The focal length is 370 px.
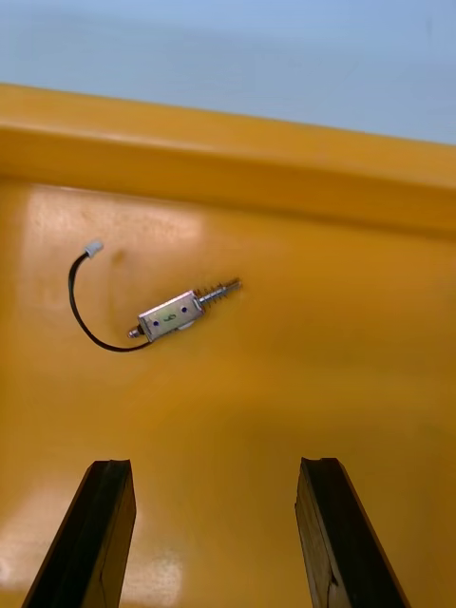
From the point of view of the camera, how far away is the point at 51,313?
0.629ft

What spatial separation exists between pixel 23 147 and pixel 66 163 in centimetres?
1.7

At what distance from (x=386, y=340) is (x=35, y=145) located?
18.4cm

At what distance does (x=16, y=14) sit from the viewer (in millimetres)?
187

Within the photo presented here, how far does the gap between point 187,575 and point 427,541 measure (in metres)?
0.131

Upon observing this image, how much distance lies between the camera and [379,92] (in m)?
0.192

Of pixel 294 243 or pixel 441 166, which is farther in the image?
pixel 294 243

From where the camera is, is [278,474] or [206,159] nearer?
[206,159]

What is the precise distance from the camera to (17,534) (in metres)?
0.196

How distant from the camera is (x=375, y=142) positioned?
13.0cm

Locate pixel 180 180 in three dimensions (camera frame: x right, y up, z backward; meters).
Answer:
(-0.016, 0.049, -0.158)

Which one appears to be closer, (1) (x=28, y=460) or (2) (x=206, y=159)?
(2) (x=206, y=159)

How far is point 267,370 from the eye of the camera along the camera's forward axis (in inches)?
7.66

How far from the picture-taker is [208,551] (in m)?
0.199

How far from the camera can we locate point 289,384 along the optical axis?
0.640 ft

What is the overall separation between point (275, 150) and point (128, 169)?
0.061 metres

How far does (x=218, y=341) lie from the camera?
7.62 inches

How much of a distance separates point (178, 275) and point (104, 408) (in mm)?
80

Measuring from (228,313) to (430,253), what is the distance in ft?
0.361

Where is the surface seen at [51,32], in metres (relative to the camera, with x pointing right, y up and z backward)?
(-0.085, 0.134, -0.188)

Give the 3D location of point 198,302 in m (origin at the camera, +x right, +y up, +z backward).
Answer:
(-0.010, -0.004, -0.178)
